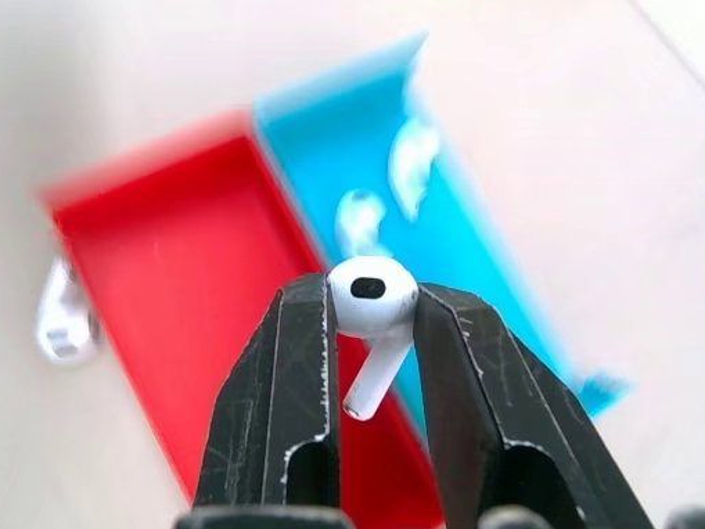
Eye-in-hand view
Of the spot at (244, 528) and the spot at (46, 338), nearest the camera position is the spot at (244, 528).
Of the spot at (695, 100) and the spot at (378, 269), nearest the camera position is the spot at (378, 269).
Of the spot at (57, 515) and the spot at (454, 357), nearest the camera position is the spot at (454, 357).
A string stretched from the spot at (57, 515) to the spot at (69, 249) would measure 8.6cm.
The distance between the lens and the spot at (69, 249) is 17.9cm.
